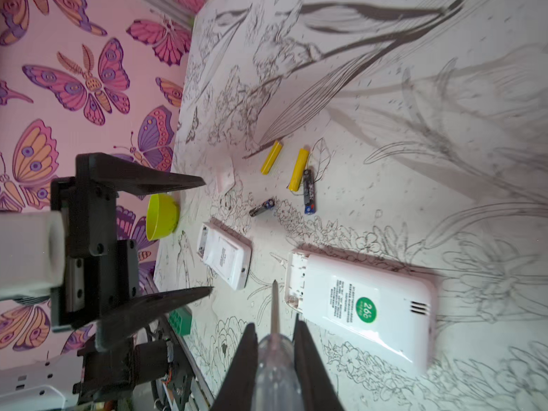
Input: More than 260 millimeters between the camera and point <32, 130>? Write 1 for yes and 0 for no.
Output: 1
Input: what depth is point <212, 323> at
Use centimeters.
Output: 37.7
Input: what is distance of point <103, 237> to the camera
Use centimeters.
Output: 18.0
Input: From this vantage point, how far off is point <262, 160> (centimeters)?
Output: 31.7
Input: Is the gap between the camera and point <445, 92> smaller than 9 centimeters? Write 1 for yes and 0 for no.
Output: 0
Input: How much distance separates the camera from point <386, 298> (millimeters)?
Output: 160
